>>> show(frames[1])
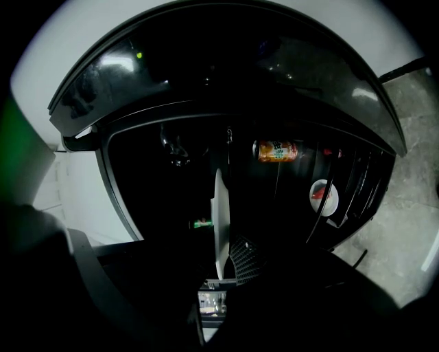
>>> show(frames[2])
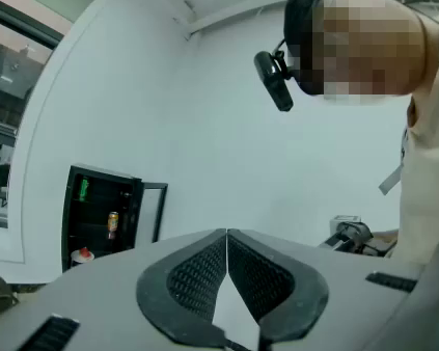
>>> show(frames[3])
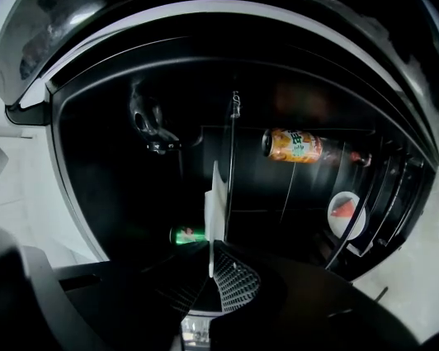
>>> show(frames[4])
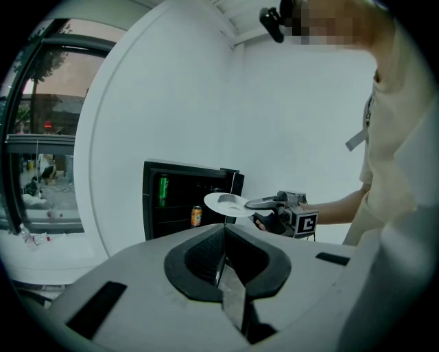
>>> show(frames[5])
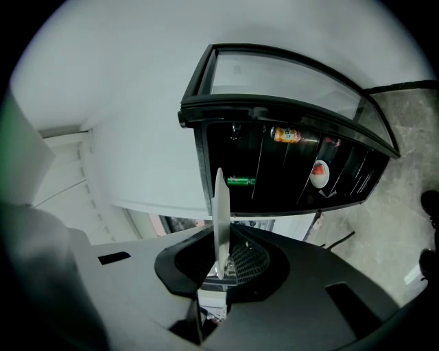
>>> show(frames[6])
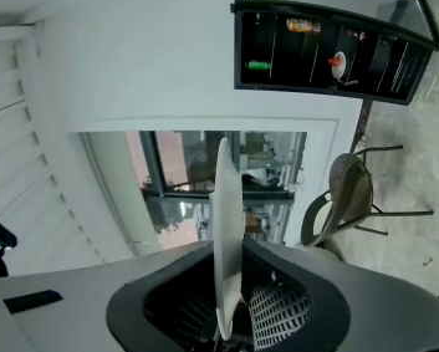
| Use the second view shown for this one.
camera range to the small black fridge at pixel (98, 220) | 88.8 cm |
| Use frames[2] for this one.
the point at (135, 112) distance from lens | 109.3 cm |
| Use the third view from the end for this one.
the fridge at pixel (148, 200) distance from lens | 29.1 cm |
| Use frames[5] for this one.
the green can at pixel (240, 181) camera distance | 45.3 cm |
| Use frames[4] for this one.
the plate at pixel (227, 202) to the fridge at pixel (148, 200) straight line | 25.3 cm |
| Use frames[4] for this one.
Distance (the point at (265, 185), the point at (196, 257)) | 75.4 cm |
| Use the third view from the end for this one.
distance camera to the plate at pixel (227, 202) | 29.2 cm |
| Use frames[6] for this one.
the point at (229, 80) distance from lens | 106.7 cm |
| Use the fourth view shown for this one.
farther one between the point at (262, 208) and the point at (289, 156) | The point at (289, 156) |
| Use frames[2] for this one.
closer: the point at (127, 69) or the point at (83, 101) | The point at (83, 101) |
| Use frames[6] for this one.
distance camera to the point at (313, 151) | 139.4 cm |
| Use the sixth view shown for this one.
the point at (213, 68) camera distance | 103.3 cm |
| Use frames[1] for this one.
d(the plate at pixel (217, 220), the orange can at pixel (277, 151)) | 21.5 cm |
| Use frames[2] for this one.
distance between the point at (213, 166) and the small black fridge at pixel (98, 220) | 86.3 cm |
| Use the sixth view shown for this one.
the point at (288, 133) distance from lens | 158.9 cm |
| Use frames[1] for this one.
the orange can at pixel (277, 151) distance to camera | 22.8 cm |
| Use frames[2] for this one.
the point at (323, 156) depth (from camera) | 76.2 cm |
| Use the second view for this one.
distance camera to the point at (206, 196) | 104.1 cm |
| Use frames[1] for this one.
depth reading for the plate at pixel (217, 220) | 9.7 cm |
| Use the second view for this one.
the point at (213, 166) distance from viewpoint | 105.0 cm |
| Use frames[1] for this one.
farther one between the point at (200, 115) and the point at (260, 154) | The point at (260, 154) |
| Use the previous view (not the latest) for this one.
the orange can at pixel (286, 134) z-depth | 33.7 cm |
